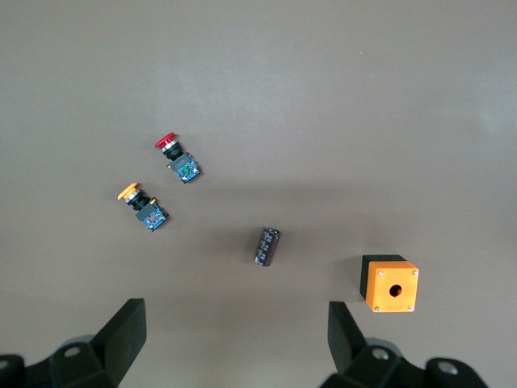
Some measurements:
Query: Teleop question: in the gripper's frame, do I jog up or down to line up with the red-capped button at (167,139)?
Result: up
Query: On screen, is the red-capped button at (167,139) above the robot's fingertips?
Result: yes
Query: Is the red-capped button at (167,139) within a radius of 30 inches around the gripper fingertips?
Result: yes
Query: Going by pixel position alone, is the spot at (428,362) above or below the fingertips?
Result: below
